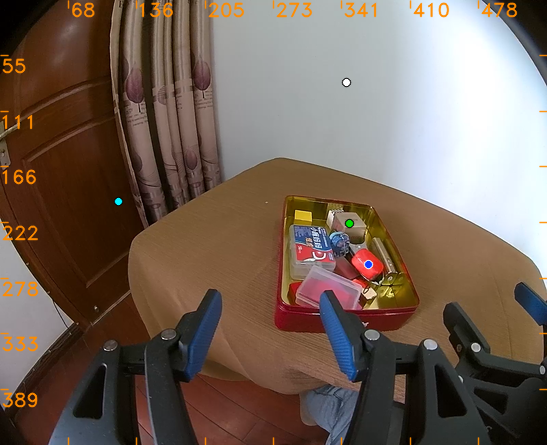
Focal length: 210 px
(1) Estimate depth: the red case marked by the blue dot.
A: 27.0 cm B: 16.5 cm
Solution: A
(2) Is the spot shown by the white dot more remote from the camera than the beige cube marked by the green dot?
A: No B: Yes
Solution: B
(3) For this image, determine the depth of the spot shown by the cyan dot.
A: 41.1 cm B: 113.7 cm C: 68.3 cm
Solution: C
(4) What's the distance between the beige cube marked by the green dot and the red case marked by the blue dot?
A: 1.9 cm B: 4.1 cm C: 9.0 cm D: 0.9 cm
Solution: C
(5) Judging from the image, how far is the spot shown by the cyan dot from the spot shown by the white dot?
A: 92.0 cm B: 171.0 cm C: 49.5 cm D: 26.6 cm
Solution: A
